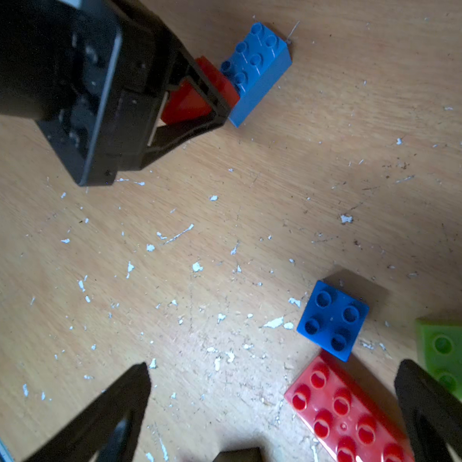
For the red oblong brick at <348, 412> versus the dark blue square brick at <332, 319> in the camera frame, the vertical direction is down.
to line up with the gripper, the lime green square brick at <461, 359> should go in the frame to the left.
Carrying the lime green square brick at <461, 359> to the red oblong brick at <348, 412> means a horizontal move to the left in the frame.
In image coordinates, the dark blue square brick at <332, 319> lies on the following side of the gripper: right.
